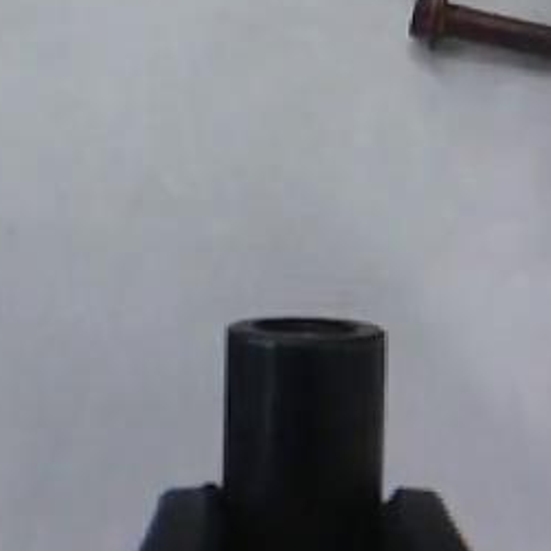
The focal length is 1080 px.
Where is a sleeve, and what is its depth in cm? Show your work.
Location: (304, 396)
Opposite edges: (220, 488), (383, 490)
Apparent size = sqrt((383 - 220)^2 + (490 - 488)^2) = 163 px
True size ≈ 1.7 cm
Depth = focal length * true size / apparent size = 1080 * 1.7 / 163 = 11.3 cm
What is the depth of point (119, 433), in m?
0.323
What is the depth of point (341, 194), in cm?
33.8
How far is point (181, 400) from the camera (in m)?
0.324
